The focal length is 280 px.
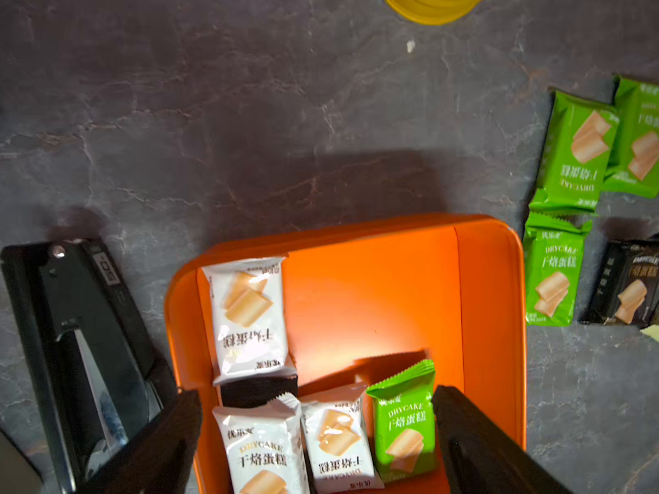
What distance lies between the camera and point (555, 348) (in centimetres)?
24.0

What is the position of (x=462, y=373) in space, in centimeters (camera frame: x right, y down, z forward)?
(10.4, 9.3, 22.3)

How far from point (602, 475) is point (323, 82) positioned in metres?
0.404

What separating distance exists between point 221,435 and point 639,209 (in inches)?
13.84

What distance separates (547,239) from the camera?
8.13 inches

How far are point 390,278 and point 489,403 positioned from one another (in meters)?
0.104

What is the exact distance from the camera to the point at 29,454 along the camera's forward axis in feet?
0.570

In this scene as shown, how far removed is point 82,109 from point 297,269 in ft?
0.508

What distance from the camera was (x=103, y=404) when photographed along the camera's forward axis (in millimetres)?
156

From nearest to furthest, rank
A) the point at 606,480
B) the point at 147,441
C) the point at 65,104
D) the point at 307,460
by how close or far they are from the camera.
the point at 147,441
the point at 65,104
the point at 307,460
the point at 606,480

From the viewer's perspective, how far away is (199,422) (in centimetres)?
9.5

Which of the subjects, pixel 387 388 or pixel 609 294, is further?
pixel 609 294

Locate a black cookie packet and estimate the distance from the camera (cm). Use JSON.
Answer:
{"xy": [259, 391], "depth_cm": 18.4}

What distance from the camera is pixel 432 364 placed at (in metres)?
0.207

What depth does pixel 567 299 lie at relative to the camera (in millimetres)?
218

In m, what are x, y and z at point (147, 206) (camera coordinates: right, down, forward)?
(-0.114, -0.024, 0.168)

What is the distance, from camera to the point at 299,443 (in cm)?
17.2

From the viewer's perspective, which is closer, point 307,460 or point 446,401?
point 446,401
